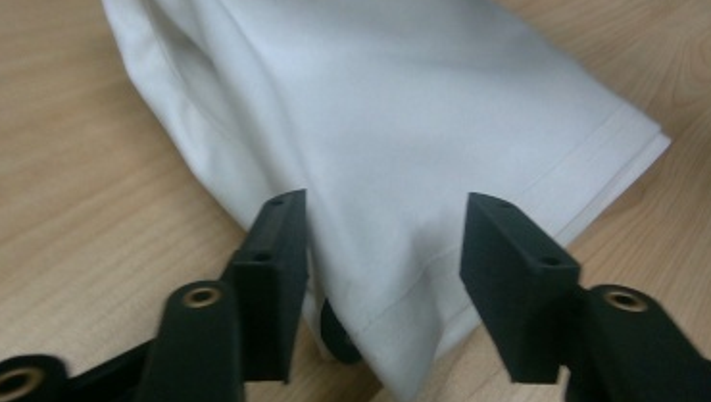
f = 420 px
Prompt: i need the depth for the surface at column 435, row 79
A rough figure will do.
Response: Roughly 17 cm.

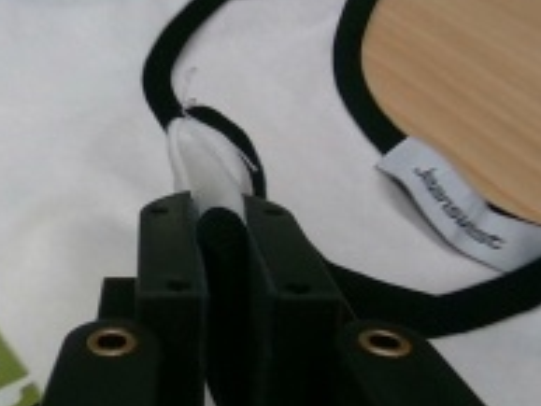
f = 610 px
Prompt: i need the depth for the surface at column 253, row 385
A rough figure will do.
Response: Roughly 8 cm.

